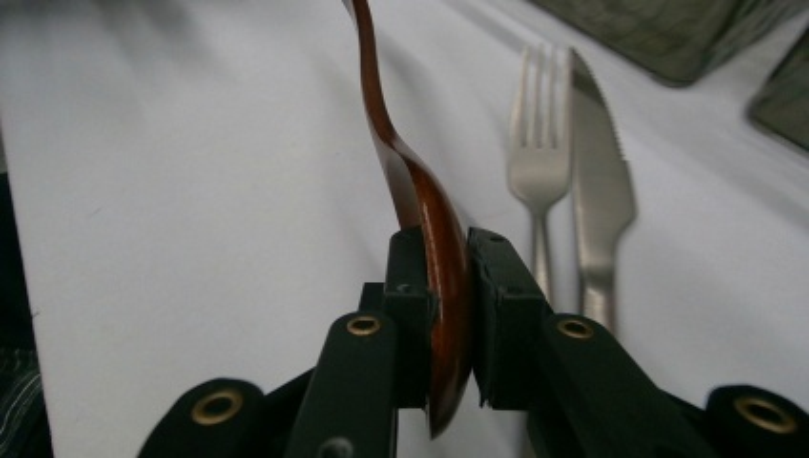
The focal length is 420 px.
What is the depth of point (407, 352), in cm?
7.3
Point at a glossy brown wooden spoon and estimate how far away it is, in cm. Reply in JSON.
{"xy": [445, 245], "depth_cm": 8.4}
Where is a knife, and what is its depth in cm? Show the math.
Pixel: (601, 180)
Edge pixels: (573, 192), (632, 191)
Size in pixels = sqrt((632 - 573)**2 + (192 - 191)**2) = 59 px
True size ~ 2.1 cm
Depth = focal length * true size / size in pixels = 420 * 2.1 / 59 = 14.9 cm
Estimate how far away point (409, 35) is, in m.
0.215
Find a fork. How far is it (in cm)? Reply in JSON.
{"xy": [540, 109], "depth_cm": 17.6}
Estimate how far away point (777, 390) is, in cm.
11.3
